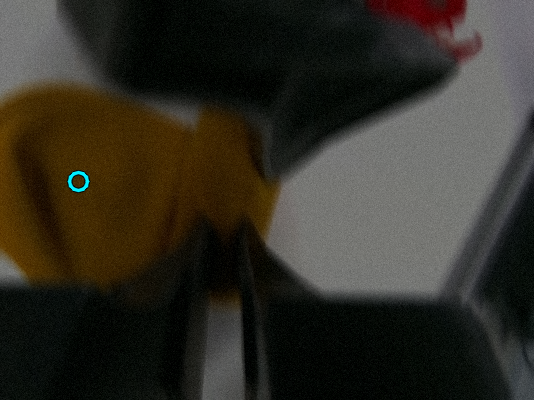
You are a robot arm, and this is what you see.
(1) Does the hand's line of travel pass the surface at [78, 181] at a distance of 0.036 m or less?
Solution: No.
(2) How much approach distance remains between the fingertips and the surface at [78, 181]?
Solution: 0.014 m.
